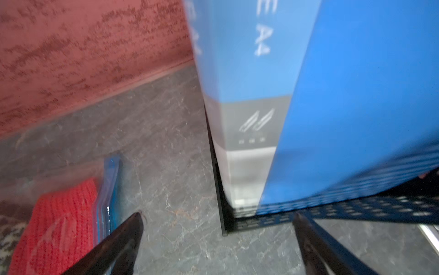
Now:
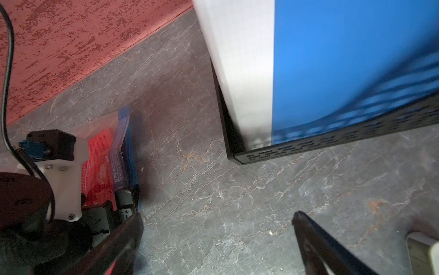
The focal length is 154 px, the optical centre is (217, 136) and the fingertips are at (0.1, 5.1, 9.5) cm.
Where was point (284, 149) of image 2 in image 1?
[269, 219]
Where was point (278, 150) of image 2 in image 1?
[264, 219]
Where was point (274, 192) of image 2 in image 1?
[257, 253]
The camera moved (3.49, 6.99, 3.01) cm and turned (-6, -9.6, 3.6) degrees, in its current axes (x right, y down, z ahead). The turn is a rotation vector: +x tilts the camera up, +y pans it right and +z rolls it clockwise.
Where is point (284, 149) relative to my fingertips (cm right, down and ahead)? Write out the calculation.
Match in image 1: (269, 219)
Lens distortion: small, but non-square pixels can throw off triangulation
Estimated depth ≈ 19.0 cm
Right of the camera = (x - centre x) · depth / focal length = (284 - 217) · 19.0 / 154 = 8.3 cm
Down from the camera = (y - centre y) · depth / focal length = (149 - 136) · 19.0 / 154 = 1.6 cm
Offset = (right, down, depth) - fingertips = (8.3, 1.6, 19.0) - (0.1, 5.1, 9.5) = (8.2, -3.5, 9.5) cm
Is that point where the fingertips would close? no
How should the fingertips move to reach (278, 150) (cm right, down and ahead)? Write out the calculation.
Match in image 1: (264, 219)
Lens distortion: small, but non-square pixels can throw off triangulation
Estimated depth ≈ 18.5 cm
Right of the camera = (x - centre x) · depth / focal length = (278 - 217) · 18.5 / 154 = 7.3 cm
Down from the camera = (y - centre y) · depth / focal length = (150 - 136) · 18.5 / 154 = 1.7 cm
Offset = (right, down, depth) - fingertips = (7.3, 1.7, 18.5) - (0.1, 5.1, 9.5) = (7.2, -3.4, 9.0) cm
Is that point where the fingertips would close? no
